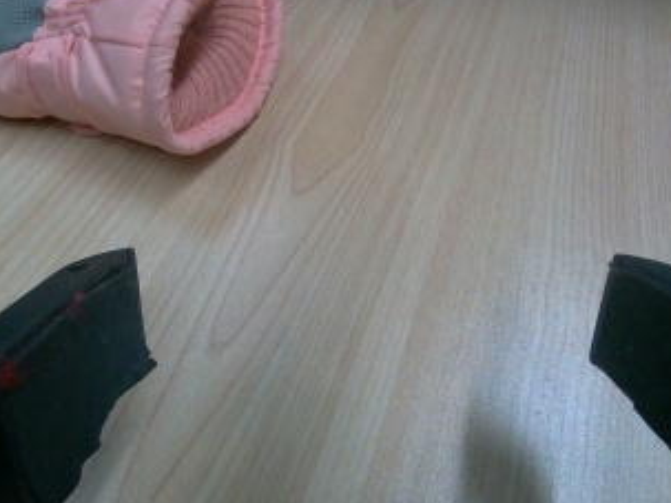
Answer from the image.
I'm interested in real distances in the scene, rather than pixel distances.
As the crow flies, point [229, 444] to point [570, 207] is 0.126 metres.
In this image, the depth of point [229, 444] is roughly 0.112 metres.
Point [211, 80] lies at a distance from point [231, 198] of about 0.046 metres.
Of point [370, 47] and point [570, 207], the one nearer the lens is point [570, 207].
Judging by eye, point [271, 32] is 0.181 metres from the camera.
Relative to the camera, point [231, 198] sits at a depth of 0.159 metres.
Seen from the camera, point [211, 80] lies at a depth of 0.170 metres.
